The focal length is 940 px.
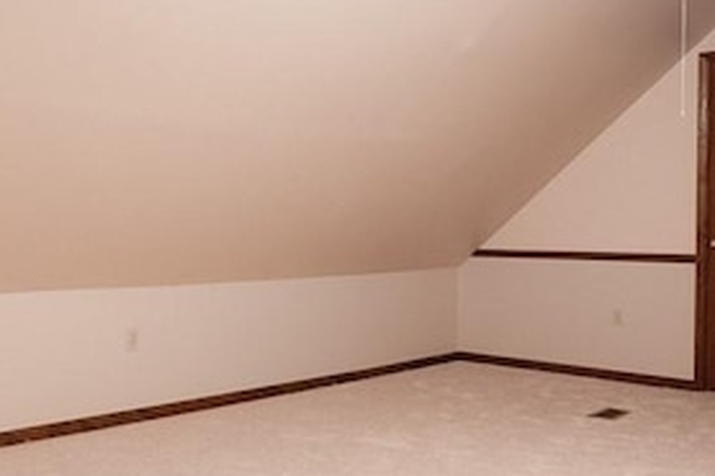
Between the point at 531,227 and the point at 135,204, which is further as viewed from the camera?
the point at 531,227

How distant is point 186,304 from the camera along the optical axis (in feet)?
17.0

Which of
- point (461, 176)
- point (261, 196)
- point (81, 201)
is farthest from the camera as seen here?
point (461, 176)

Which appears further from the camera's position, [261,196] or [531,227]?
[531,227]

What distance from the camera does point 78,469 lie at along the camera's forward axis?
12.7 feet

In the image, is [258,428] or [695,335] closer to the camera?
[258,428]

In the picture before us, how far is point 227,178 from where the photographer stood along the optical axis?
4522 millimetres

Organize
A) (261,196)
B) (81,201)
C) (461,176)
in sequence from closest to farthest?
(81,201) → (261,196) → (461,176)

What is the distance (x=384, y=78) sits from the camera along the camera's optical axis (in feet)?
14.6

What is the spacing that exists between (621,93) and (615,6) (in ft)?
3.42

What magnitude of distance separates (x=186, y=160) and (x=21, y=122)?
895 mm

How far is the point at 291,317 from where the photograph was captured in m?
5.78

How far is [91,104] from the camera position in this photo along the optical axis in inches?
141

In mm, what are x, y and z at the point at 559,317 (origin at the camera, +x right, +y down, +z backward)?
(1373, 546, -6448)

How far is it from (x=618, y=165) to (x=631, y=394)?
1.50 m

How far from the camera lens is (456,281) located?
6.99 meters

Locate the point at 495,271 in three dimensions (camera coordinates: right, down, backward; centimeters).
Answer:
(98, 24, -678)

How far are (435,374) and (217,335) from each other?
5.53ft

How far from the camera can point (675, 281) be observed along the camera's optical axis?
233 inches

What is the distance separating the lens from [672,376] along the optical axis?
5.92 metres

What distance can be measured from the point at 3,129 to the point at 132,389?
1855 mm

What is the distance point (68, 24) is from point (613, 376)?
14.0ft

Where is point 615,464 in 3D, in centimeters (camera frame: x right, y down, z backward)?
(110, 96, -402)
